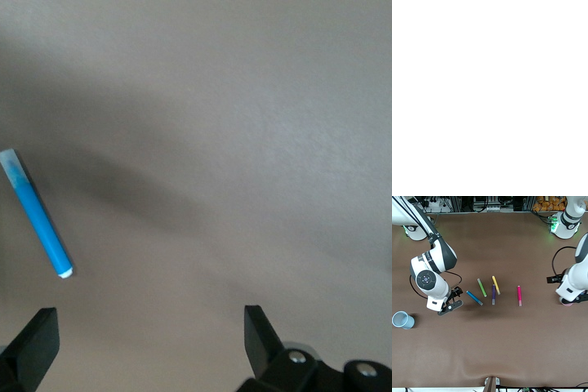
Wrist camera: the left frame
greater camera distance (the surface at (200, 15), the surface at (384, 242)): surface at (384, 242)
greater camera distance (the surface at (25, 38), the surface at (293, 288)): surface at (293, 288)
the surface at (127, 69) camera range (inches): 10.4
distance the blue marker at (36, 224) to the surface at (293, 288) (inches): 9.9
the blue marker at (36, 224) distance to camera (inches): 11.1
